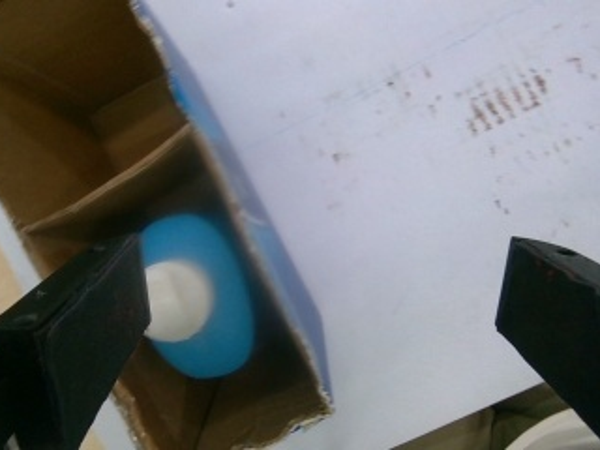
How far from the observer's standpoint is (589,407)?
0.242 feet

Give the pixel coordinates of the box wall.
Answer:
[259,246]

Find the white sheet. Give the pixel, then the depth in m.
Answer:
(449, 188), 0.356 m

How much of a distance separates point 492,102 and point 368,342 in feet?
0.766

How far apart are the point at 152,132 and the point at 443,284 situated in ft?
0.927

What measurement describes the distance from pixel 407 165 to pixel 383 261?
85 millimetres

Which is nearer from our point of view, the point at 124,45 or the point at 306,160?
the point at 124,45

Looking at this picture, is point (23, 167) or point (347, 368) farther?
point (347, 368)

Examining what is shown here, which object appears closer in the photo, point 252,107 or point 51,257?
point 51,257

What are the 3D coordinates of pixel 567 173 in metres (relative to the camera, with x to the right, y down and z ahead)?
(0.231, -0.045, 0.361)

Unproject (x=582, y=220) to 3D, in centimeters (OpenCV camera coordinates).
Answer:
(24.1, -0.4, 35.8)

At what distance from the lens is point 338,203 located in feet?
1.153

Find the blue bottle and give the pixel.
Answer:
(195, 293)

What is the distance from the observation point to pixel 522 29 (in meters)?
0.358

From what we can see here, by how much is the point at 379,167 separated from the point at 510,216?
123 mm

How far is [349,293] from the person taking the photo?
35.4cm

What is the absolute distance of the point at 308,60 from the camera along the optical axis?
0.347 m

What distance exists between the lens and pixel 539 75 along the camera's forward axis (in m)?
0.361

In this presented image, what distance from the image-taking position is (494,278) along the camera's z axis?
358 mm

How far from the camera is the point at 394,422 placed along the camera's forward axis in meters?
0.357
